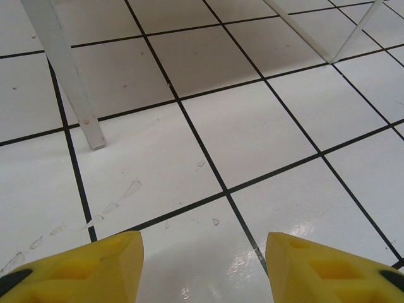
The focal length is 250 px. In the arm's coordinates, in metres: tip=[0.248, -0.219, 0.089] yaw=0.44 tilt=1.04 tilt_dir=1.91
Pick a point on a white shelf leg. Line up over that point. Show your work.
White shelf leg: at (69, 75)
Going straight down, the gripper lands at: (183, 272)
Offset right in the picture ≈ -0.073 m
Offset up in the picture ≈ 0.087 m
Picture right, in the arm's axes = (cos(yaw), sin(yaw)) = (cos(0.44), sin(0.44)) = (0.905, 0.426)
Picture up, in the arm's axes = (-sin(yaw), cos(yaw)) = (-0.426, 0.905)
Move = offset right × picture right + offset up × picture up = -0.073 × (0.905, 0.426) + 0.087 × (-0.426, 0.905) = (-0.103, 0.048) m
Goal = tip + move = (0.248, -0.219) + (-0.103, 0.048) = (0.145, -0.171) m
Distance to move = √((-0.103)² + 0.048²) = 0.114 m
Lined up before moving (within 0.02 m)? 0.114 ≥ 0.02, so no
